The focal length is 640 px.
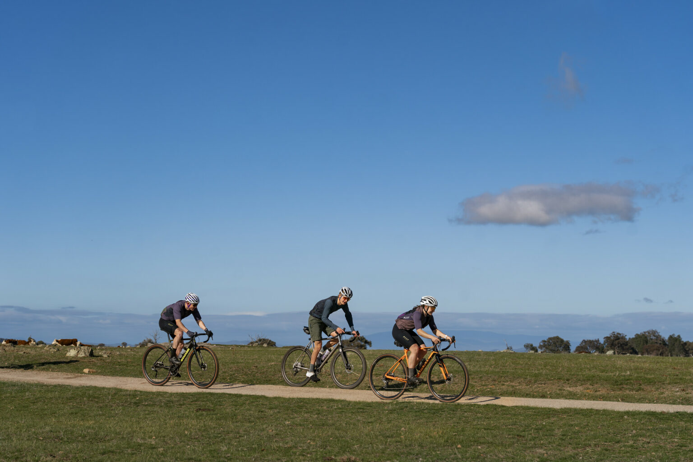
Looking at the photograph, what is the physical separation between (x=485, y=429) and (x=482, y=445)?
1.10m

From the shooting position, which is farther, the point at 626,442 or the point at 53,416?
the point at 53,416

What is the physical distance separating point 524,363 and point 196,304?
1049cm

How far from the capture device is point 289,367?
16141 millimetres

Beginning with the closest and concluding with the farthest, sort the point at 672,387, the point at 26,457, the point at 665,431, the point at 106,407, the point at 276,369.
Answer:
the point at 26,457, the point at 665,431, the point at 106,407, the point at 672,387, the point at 276,369

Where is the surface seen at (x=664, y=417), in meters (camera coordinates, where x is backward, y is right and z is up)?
(-10.96, 5.44, -3.19)

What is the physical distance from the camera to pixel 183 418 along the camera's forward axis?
36.8ft

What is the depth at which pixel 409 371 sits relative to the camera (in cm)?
1355

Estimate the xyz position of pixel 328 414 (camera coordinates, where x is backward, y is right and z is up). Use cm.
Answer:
(-1145, -32, -329)

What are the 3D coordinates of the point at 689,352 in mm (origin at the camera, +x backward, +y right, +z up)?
(-67250, 36032, -12721)

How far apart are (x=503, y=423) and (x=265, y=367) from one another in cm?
1033

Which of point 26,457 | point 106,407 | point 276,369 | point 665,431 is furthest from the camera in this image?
point 276,369

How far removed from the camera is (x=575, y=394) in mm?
14570

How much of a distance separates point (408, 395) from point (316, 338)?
2.70m

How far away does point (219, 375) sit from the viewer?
18.6 m

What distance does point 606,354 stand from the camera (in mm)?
24656

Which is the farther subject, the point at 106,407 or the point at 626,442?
the point at 106,407

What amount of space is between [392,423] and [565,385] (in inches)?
280

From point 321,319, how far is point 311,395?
2.00 m

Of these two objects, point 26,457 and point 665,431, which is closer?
point 26,457

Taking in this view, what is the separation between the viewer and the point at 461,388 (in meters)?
14.6

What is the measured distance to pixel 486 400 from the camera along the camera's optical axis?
43.5ft

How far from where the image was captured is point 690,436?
9391mm
